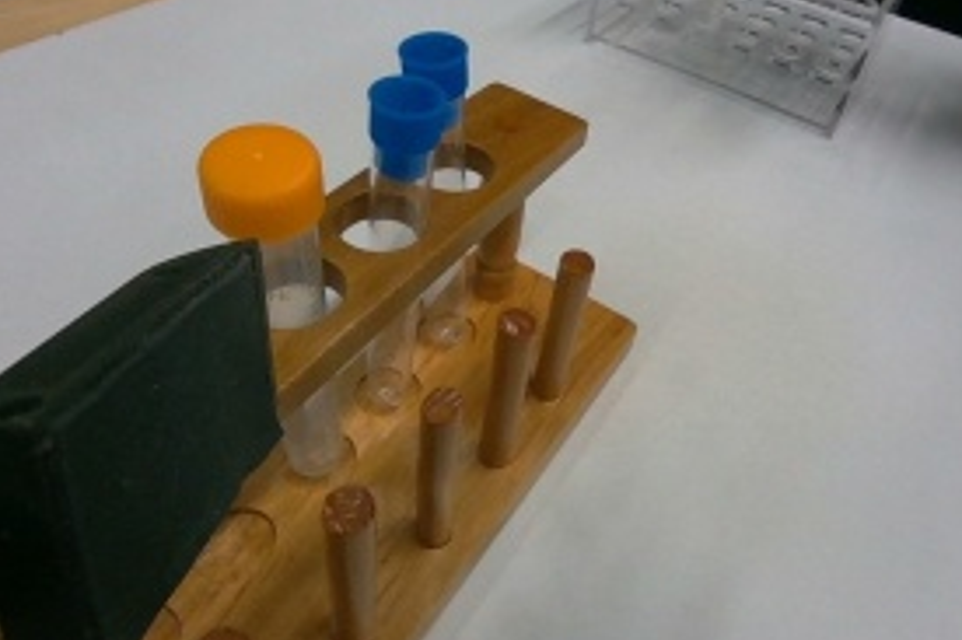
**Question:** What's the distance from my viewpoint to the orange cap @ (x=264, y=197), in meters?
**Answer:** Around 0.129 m.

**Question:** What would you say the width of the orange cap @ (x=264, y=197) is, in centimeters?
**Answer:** Around 1.9 cm.

